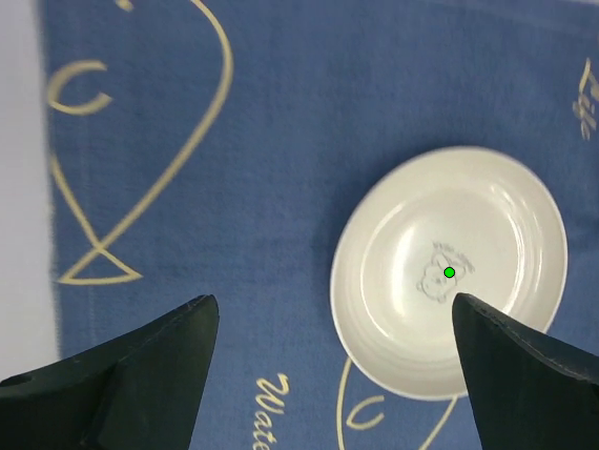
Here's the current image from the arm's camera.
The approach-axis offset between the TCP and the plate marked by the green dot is 12.3cm.
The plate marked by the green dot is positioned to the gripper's right.
